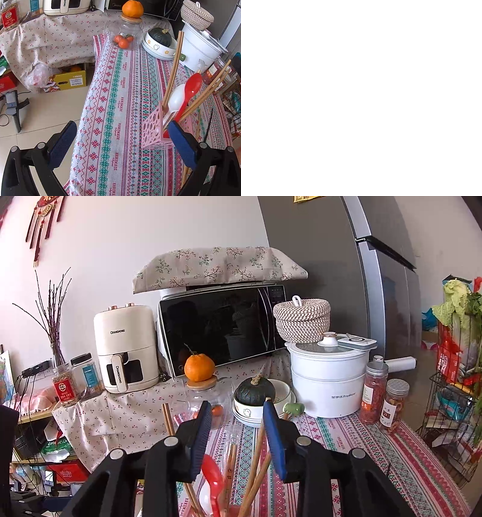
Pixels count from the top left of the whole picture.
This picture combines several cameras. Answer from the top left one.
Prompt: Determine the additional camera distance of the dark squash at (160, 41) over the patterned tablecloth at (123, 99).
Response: The additional distance from the camera to the dark squash at (160, 41), beyond the patterned tablecloth at (123, 99), is 0.072m.

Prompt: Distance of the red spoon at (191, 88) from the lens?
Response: The distance from the camera to the red spoon at (191, 88) is 0.160m.

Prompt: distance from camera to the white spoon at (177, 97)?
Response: As far as I can tell, the white spoon at (177, 97) is 0.181m from the camera.

